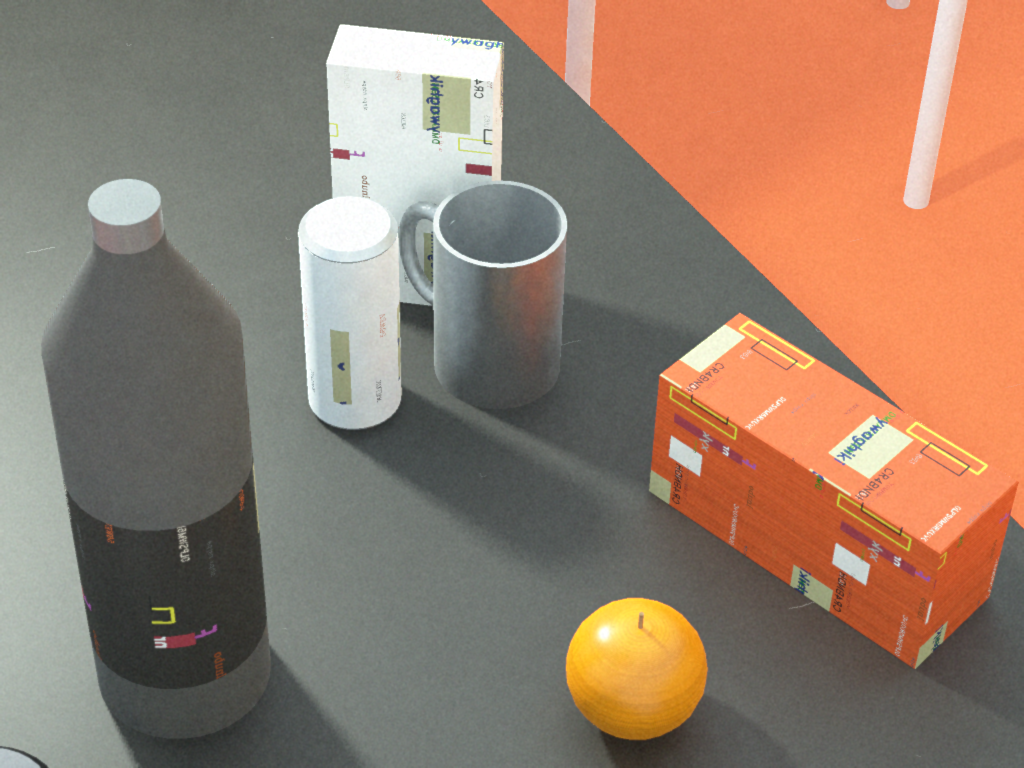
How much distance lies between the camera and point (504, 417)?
1300 millimetres

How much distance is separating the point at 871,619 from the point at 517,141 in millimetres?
451

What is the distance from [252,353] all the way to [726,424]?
30.8cm

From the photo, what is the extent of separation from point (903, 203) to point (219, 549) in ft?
5.214

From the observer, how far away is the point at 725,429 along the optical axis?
1.181m

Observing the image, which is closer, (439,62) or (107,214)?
(107,214)

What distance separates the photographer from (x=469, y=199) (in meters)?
1.281

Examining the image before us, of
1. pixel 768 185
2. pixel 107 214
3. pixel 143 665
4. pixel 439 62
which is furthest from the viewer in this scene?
pixel 768 185

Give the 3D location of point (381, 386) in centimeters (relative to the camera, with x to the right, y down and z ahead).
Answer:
(-7.3, 0.1, 126.9)

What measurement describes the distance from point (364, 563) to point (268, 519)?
0.062 metres

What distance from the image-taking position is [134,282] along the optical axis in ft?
3.136

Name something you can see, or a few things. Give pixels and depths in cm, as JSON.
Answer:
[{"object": "box", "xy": [829, 487], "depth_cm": 114.5}]

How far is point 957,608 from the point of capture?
1.177 metres

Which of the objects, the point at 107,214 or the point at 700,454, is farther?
the point at 700,454

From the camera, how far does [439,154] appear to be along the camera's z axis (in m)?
1.283

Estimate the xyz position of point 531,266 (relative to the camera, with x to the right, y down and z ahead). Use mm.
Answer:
(11, -64, 1234)

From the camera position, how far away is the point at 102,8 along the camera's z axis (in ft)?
5.176

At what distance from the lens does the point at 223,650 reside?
1.100m
